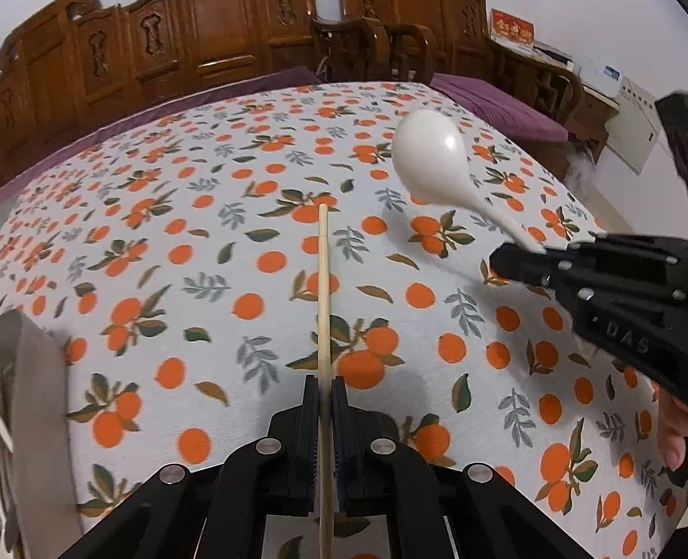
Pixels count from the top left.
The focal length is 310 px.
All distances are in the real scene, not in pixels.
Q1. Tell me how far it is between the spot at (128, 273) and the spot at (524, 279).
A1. about 28.0 centimeters

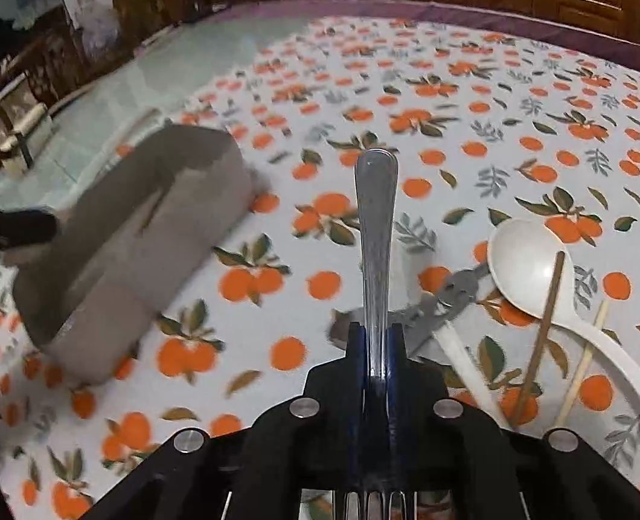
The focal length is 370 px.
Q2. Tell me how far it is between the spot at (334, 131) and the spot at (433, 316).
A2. about 21.1 centimeters

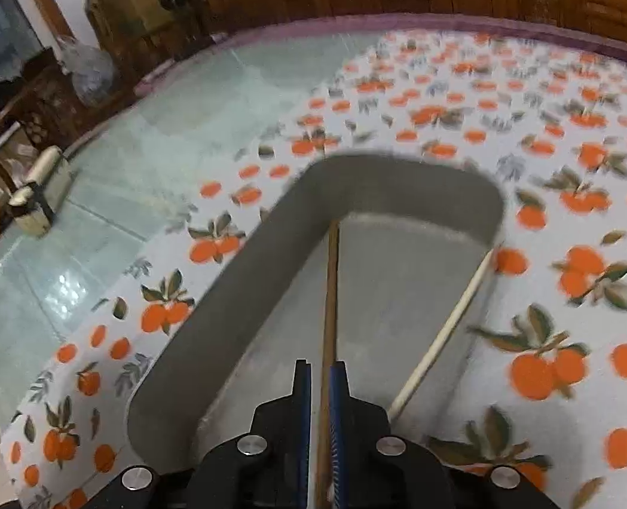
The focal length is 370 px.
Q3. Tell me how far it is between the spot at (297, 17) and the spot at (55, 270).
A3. about 140.2 centimeters

